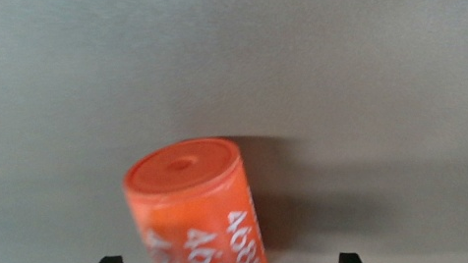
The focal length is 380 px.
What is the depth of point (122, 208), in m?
0.191
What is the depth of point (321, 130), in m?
0.152
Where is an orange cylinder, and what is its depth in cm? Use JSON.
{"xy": [187, 190], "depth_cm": 13.0}
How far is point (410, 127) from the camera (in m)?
0.144
